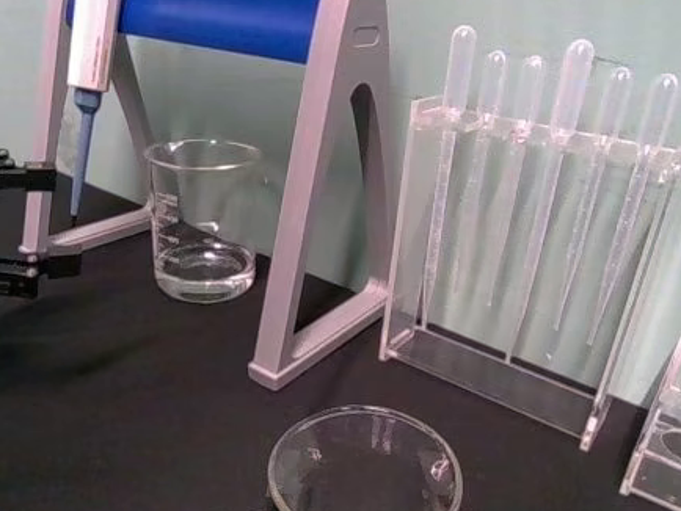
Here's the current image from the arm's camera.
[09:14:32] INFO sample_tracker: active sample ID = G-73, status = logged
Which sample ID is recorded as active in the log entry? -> G-73.
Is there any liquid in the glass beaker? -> Yes, the beaker contains some clear liquid.
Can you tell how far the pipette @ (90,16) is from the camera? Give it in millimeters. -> around 456 millimetres
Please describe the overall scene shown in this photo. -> The photo shows laboratory equipment arranged on a black surface in front of a pale wall. A clear rack holds several plastic droppers, and a grey stand with a blue upper part stands near a glass beaker. A round, clear dish lies in the foreground, and part of a black gripper is visible at the left edge.
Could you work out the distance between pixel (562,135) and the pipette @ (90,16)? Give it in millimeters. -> around 344 millimetres
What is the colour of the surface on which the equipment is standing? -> Black.
